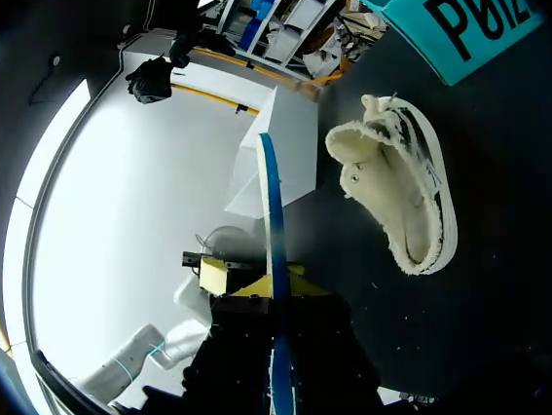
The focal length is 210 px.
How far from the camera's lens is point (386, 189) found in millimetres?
209

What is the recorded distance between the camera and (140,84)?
1.06 metres

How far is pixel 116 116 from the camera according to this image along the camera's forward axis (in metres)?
1.37

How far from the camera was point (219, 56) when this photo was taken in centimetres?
155.6

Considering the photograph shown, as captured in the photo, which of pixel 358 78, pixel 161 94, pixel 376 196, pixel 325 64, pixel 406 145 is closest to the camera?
pixel 406 145

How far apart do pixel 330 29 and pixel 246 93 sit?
1.21 metres

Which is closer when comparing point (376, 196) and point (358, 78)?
point (376, 196)

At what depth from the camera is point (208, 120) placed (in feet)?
5.64

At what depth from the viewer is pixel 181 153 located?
5.165 feet

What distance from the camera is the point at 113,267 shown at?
1.16 meters

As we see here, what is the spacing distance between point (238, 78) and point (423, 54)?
7.133 ft

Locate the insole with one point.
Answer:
[274,253]

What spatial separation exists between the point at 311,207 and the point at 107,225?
159.4 centimetres

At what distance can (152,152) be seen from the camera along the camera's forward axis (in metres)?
1.47

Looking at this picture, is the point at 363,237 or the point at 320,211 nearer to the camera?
the point at 363,237

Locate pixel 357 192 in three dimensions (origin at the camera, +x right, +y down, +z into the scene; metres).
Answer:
(0.093, -0.017, 0.221)

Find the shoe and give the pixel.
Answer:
(398, 200)

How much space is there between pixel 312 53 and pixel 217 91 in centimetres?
118.0

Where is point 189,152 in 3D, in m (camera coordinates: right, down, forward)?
(-0.742, -0.464, 1.603)
